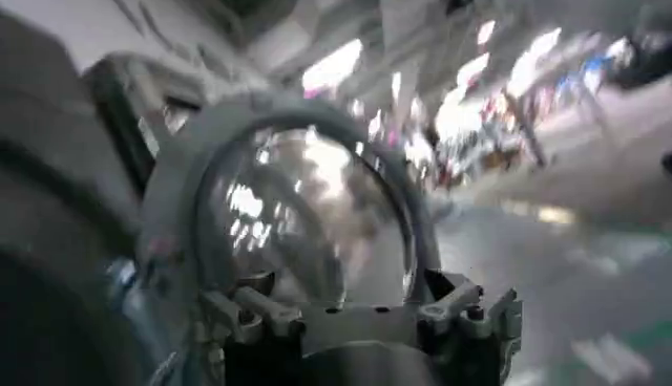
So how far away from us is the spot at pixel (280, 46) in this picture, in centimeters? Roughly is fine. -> approx. 548 cm
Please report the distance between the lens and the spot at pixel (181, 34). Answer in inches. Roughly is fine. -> approx. 130 in
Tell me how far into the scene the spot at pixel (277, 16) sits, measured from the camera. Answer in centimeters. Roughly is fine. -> approx. 496 cm
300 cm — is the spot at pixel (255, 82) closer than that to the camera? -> no
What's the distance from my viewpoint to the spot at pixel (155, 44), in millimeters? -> approx. 2656 mm
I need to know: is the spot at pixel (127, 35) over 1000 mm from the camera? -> yes
